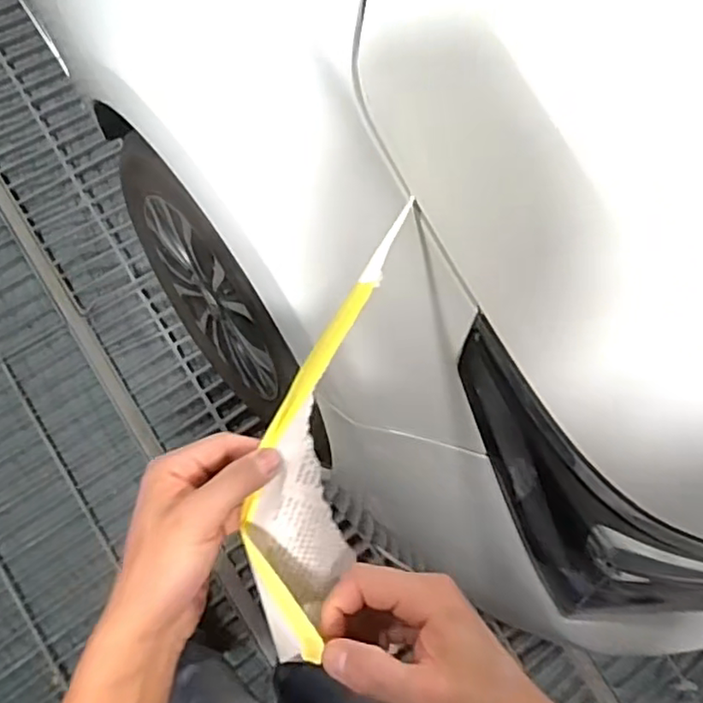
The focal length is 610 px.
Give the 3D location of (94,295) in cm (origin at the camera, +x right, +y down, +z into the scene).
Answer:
(-56.8, -12.7, 125.2)

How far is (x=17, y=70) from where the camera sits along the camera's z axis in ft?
3.918

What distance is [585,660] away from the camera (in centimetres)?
146.6

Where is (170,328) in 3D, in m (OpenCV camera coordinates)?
(-0.411, -0.057, 1.312)

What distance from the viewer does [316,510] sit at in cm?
36.6

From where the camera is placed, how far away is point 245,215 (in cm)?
61.0

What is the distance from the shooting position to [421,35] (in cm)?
47.4

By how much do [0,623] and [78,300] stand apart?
0.640 m

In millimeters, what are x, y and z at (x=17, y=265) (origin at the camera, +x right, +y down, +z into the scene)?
(-732, -191, 1213)

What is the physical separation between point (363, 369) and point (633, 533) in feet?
0.986

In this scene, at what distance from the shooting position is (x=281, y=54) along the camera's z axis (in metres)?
0.515

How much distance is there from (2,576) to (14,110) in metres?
0.971

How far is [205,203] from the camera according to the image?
639mm

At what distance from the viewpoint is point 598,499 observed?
64.5 centimetres

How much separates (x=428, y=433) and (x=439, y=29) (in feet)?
1.258

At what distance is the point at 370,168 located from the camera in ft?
1.717

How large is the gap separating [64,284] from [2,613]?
2.147 feet
